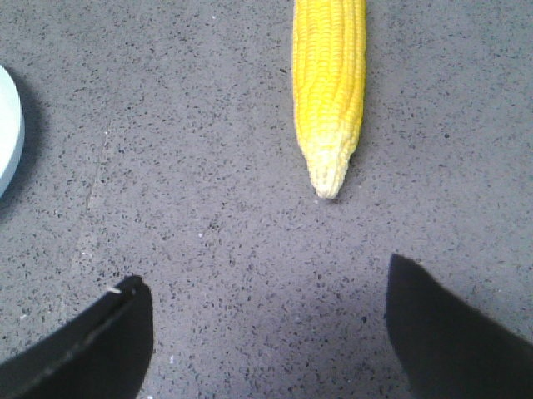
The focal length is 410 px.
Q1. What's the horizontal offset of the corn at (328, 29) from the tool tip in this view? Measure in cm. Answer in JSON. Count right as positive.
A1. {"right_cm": 3.8}

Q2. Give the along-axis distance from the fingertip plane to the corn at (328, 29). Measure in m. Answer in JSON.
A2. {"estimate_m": 0.193}

